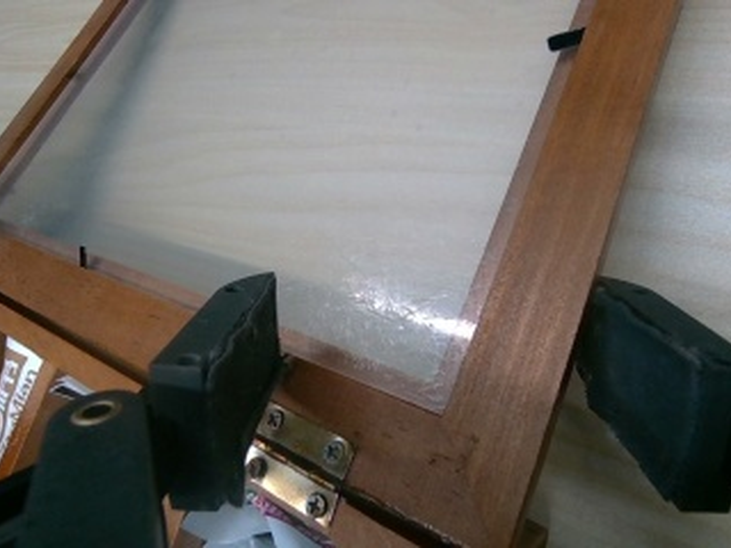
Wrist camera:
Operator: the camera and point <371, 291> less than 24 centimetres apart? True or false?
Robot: True
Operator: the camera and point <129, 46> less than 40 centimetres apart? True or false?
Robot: True
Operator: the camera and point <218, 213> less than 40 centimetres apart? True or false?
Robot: True
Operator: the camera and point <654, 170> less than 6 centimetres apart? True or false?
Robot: False
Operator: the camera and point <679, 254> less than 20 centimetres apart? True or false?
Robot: True
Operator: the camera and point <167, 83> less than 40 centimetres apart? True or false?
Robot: True
